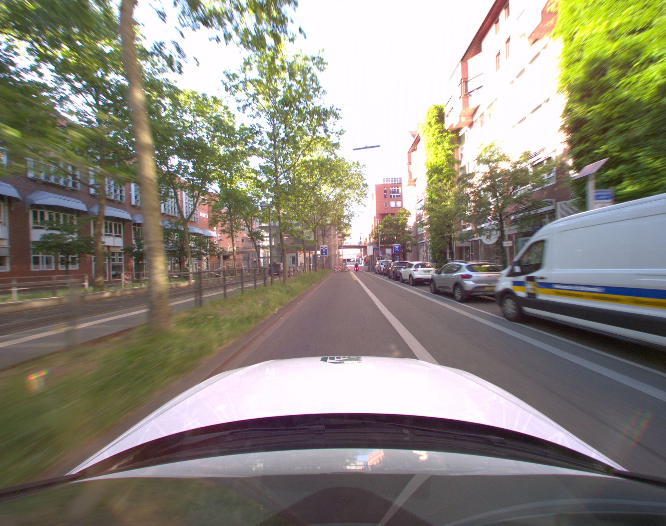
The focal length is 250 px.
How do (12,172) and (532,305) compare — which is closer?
(12,172)

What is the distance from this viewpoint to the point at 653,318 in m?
3.35

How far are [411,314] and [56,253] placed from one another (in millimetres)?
29807

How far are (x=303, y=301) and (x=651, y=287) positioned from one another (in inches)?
355

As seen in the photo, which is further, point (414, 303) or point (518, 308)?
point (414, 303)

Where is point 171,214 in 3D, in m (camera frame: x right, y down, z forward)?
(-28.10, -7.92, 42.23)

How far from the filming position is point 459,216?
18.2 meters

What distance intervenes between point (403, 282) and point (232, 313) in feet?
46.4

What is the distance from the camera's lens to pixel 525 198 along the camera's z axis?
1517 cm

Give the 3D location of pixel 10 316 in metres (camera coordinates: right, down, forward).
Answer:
(-11.47, 1.92, 8.75)

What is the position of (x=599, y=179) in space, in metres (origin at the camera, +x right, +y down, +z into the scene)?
(10.50, -3.24, 10.00)

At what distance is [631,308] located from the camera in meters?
3.64

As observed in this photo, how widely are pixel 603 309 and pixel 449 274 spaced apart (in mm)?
6317

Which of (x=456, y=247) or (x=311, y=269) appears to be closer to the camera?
(x=456, y=247)

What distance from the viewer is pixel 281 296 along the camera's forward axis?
29.8ft

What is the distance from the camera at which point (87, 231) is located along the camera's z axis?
2843 cm

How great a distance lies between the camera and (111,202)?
3154 centimetres

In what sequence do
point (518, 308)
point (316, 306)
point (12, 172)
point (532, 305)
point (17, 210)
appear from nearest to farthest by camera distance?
point (12, 172) < point (532, 305) < point (518, 308) < point (316, 306) < point (17, 210)

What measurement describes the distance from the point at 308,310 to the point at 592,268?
22.3 ft

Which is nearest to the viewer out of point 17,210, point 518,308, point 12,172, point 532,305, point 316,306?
point 12,172

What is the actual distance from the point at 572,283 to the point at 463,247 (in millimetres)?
24861

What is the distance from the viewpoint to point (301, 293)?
11980 millimetres

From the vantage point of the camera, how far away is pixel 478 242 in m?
24.5
